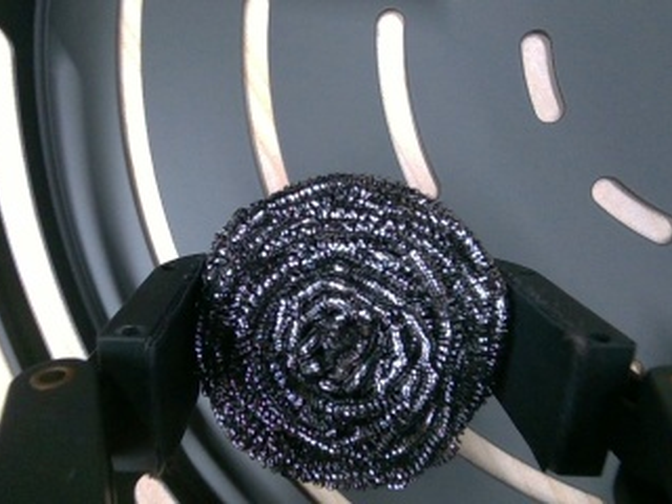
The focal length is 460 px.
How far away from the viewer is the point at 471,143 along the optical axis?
0.14m

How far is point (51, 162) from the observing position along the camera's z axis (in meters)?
0.14

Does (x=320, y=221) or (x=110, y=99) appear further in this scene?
(x=110, y=99)

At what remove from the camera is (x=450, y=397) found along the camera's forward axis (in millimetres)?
75

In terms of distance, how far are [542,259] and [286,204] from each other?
0.302 ft

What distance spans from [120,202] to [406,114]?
0.09 metres

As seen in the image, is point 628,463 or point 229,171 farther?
point 229,171

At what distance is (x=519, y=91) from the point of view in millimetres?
135

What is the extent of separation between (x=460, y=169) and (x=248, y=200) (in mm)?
64

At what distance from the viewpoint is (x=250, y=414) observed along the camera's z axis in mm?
74

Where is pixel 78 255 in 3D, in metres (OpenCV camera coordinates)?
(-0.082, 0.001, 0.139)

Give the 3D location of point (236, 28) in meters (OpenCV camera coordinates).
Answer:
(-0.030, -0.068, 0.136)

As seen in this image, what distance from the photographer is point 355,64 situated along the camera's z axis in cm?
13.6

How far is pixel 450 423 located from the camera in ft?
0.25

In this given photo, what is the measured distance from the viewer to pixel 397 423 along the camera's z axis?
0.240 ft

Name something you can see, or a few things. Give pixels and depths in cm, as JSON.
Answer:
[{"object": "round steel scourer", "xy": [353, 328], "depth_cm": 7.1}, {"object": "slotted rack floor", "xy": [481, 116], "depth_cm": 13.6}]

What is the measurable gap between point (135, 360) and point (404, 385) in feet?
0.13
